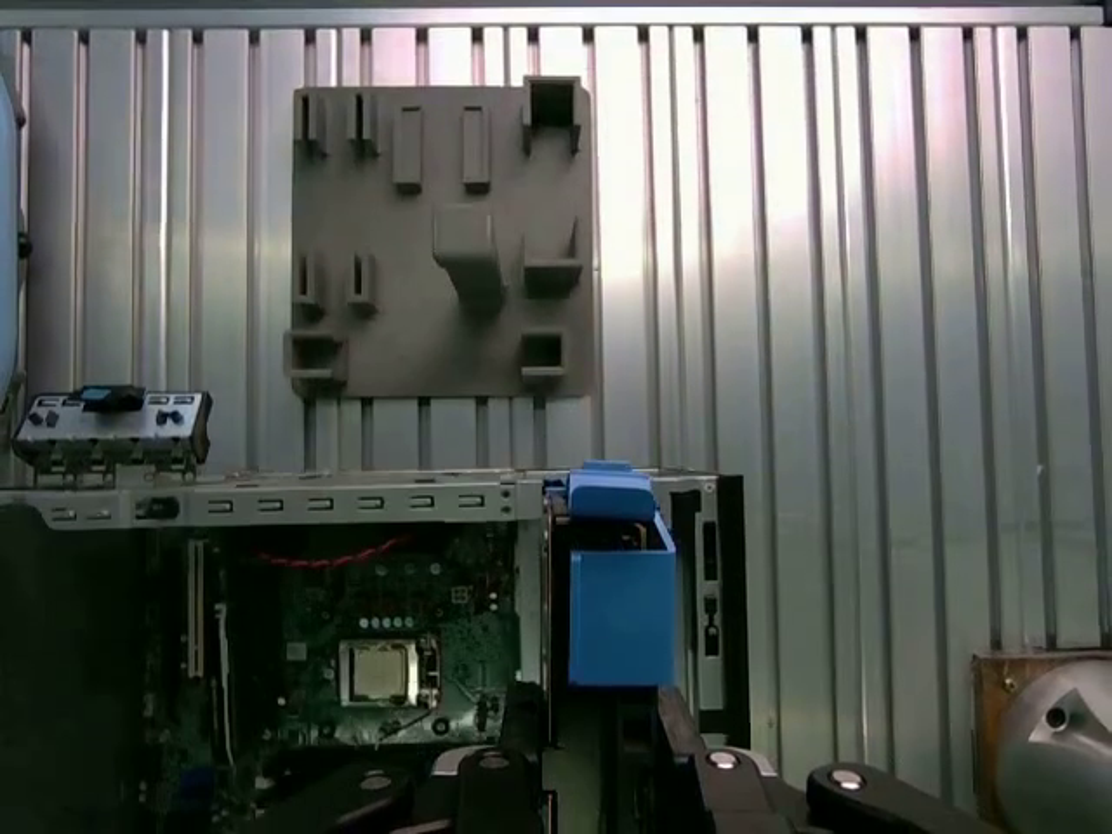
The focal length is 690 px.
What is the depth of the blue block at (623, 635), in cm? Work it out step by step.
True size: about 2.5 cm
Edge pixels: (623, 551), (623, 685)
Size in pixels = 685 - 551 = 134 px
Distance = focal length * true size / size in pixels = 690 * 2.5 / 134 = 12.9 cm
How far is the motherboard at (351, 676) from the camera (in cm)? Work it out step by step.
True size: about 24.2 cm
Edge pixels: (146, 682), (516, 672)
Size in pixels = sqrt((516 - 146)^2 + (682 - 672)^2) = 370 px
Distance = focal length * true size / size in pixels = 690 * 24.2 / 370 = 45.1 cm
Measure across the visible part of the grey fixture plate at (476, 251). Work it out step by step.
True size: about 21.4 cm
Edge pixels: (436, 86), (439, 394)
Size in pixels = sqrt((439 - 436)^2 + (394 - 86)^2) = 308 px
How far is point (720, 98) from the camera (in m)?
0.490
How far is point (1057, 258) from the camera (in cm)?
49.3
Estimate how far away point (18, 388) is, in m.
0.455
